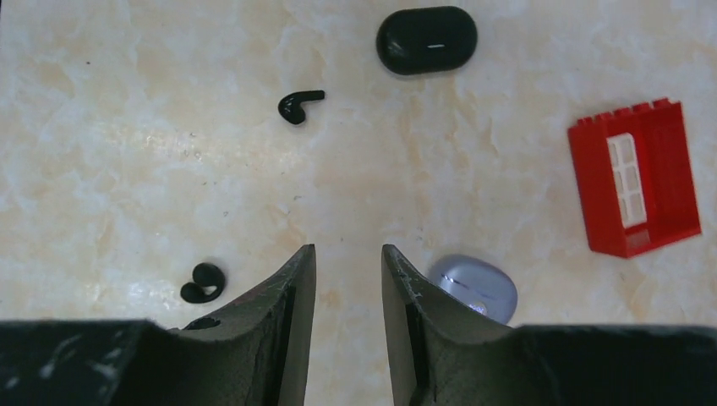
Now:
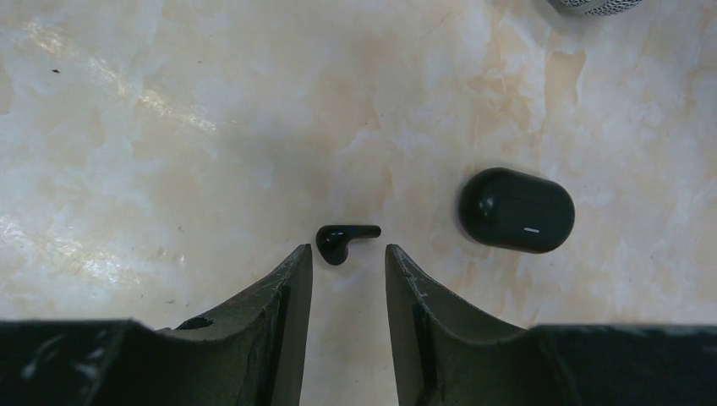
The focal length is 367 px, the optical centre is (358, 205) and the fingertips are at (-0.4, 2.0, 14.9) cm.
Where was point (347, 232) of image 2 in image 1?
[297, 97]
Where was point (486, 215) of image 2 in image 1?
[399, 54]
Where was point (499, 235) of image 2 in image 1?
[416, 62]
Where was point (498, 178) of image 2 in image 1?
[394, 21]
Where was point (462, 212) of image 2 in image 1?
[382, 59]
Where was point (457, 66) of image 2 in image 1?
out of view
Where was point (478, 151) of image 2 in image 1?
[380, 7]
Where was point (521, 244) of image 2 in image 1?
[440, 63]
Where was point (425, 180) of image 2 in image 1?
[346, 46]
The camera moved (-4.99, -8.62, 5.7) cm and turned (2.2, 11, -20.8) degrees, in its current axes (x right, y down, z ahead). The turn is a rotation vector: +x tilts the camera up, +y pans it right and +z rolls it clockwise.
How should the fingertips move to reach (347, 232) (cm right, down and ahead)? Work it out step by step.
Same point in image 1: (297, 97)
Lens distortion: small
Corrected for the turn = (297, 97) rotated by (-2.2, -11, 20.8) degrees = (266, 80)
Shift in y = 80 - 232 = -152 px
Pixels from centre = 80 - 205 = -125 px
Depth = (focal length · move down - pixels from centre · move ahead) / shift = (367 · (-8.62) - (-125) · 5.7) / (-152) = (-3163.54 - (-712.5)) / (-152) = -2451.04 / (-152) = 16.1 cm
Right of the camera = (x - centre x) · depth / focal length = (347 - 358) · 16.1 / 367 = -0.5 cm
Down from the camera = (y - centre y) · depth / focal length = (232 - 205) · 16.1 / 367 = 1.2 cm
Offset = (right, down, depth) - fingertips = (-0.5, 1.2, 16.1) - (-0.4, 2.0, 14.9) = (-0.1, -0.8, 1.2) cm
Would the fingertips close on that exact spot? maybe
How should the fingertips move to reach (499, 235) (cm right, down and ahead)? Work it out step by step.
Same point in image 1: (416, 62)
Lens distortion: small
Corrected for the turn = (416, 62) rotated by (-2.2, -11, 20.8) degrees = (389, 97)
Shift in y = 97 - 235 = -138 px
Pixels from centre = 97 - 205 = -108 px
Depth = (focal length · move down - pixels from centre · move ahead) / shift = (367 · (-8.62) - (-108) · 5.7) / (-138) = (-3163.54 - (-615.6)) / (-138) = -2547.94 / (-138) = 18.5 cm
Right of the camera = (x - centre x) · depth / focal length = (499 - 358) · 18.5 / 367 = 7.1 cm
Down from the camera = (y - centre y) · depth / focal length = (235 - 205) · 18.5 / 367 = 1.5 cm
Offset = (right, down, depth) - fingertips = (7.1, 1.5, 18.5) - (-0.4, 2.0, 14.9) = (7.5, -0.5, 3.6) cm
Would the fingertips close on that exact spot? no
